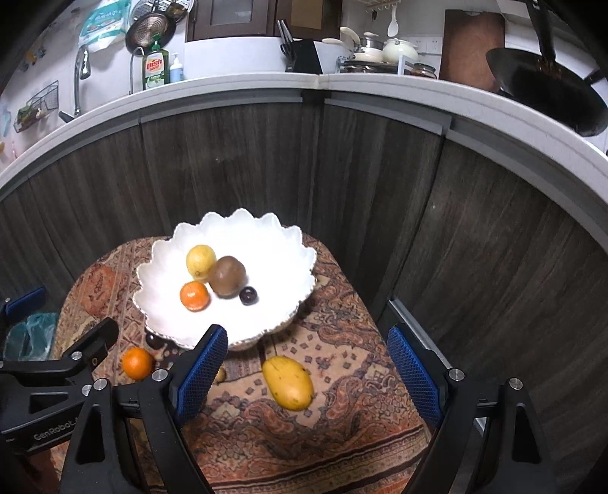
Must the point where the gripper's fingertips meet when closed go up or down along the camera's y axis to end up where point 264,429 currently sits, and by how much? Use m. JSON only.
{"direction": "down", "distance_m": 0.157}

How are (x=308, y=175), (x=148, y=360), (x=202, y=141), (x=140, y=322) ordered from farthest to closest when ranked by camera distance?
(x=308, y=175) → (x=202, y=141) → (x=140, y=322) → (x=148, y=360)

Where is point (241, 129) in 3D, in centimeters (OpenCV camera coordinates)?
(-15.9, -31.5, 48.2)

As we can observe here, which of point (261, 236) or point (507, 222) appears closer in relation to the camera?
point (507, 222)

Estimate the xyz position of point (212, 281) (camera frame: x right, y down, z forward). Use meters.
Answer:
(-0.143, 0.030, 0.332)

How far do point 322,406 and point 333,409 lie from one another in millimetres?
14

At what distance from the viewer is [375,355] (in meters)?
0.296

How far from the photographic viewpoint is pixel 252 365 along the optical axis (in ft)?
0.915

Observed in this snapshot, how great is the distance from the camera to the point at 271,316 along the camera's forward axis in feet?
1.077

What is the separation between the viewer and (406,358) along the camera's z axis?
88 mm

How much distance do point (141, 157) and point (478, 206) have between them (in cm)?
65.7

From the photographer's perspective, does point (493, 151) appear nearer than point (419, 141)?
Yes

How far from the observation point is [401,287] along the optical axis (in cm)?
42.1

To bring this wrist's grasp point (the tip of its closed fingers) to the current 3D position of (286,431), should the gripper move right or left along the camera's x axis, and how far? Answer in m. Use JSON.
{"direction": "left", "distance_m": 0.025}

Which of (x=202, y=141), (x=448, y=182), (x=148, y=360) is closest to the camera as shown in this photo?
(x=148, y=360)

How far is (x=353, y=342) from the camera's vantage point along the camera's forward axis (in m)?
0.312

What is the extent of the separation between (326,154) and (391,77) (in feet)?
0.972

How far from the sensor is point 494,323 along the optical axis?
233 millimetres

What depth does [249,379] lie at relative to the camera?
265 millimetres

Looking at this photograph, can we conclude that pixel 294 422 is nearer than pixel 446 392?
No

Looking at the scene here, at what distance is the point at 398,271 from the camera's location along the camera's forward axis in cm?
41.3

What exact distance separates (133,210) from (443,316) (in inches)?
28.56

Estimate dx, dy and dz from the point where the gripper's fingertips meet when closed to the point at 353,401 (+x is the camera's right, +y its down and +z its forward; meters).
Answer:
(0.054, 0.134, 0.116)

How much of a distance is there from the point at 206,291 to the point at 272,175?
0.390 m

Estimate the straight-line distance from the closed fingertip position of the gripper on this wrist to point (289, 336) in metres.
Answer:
0.203

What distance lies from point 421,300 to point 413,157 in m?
0.241

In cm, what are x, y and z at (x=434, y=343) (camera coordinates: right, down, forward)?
(23.0, 14.9, 36.3)
